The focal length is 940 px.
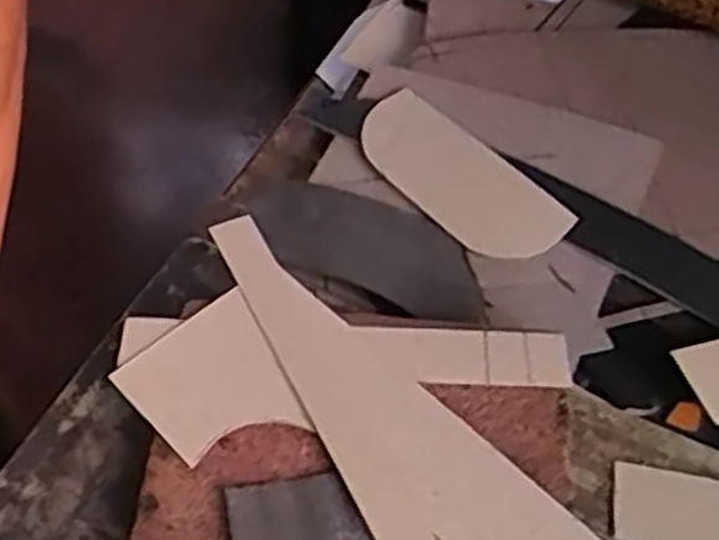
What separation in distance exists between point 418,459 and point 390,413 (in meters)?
0.03

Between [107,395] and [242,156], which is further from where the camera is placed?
[242,156]

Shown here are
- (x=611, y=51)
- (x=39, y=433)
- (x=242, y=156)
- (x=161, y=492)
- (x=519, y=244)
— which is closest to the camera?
(x=161, y=492)

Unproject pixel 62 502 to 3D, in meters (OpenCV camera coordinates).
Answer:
(-0.134, 0.105, 0.411)

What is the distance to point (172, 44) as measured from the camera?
2031 millimetres

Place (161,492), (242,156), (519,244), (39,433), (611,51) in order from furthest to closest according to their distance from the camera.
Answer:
(242,156) → (611,51) → (519,244) → (39,433) → (161,492)

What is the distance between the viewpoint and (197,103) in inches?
78.25

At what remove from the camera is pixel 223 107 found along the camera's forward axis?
1947 millimetres

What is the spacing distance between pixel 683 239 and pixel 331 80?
0.24 m

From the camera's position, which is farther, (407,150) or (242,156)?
(242,156)

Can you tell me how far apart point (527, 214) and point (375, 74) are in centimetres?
15.4

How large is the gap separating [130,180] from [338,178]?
163.8 cm

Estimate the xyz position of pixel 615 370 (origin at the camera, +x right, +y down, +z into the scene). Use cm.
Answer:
(12.4, 5.0, 47.8)

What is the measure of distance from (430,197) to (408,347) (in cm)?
12.1

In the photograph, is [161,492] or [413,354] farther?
[413,354]

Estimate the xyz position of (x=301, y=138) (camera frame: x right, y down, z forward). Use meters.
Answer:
(-0.038, -0.084, 0.602)

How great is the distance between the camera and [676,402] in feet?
1.54

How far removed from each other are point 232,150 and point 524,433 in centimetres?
157.4

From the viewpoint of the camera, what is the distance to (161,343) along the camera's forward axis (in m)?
0.43

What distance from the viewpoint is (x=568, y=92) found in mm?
588

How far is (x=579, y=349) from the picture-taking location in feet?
1.59

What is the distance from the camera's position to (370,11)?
26.58 inches

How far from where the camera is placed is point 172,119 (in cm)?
204.1
